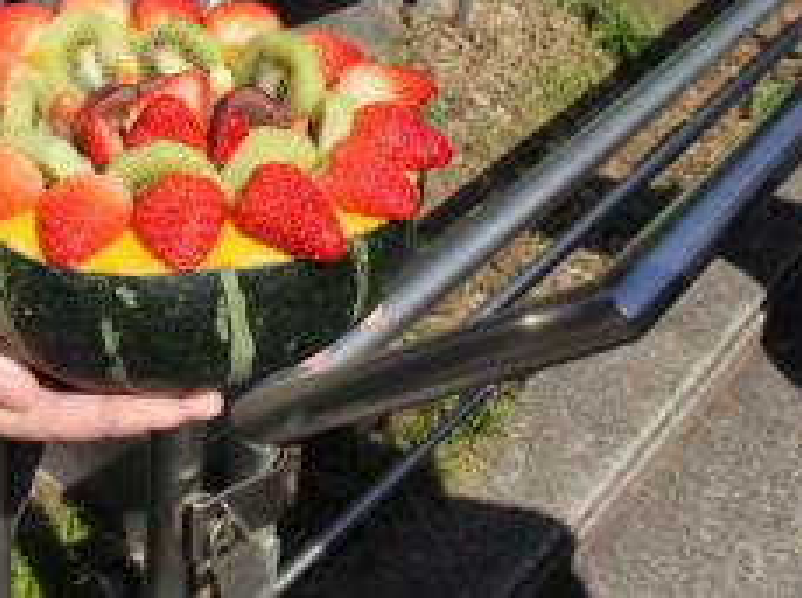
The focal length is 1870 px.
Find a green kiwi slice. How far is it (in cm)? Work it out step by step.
Pixel: (159, 166)
Edge pixels: (106, 169), (208, 162)
Size in pixels = √((208 - 106)² + (169 - 162)²) = 102 px
Actual size ≈ 4.2 cm
Distance = focal length × actual size / size in pixels = 1870 × 4.2 / 102 = 77.0 cm
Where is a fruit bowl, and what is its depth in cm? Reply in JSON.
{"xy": [159, 187], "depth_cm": 76.8}
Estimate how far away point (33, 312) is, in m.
0.781
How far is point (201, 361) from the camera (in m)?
0.802
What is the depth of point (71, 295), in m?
0.780
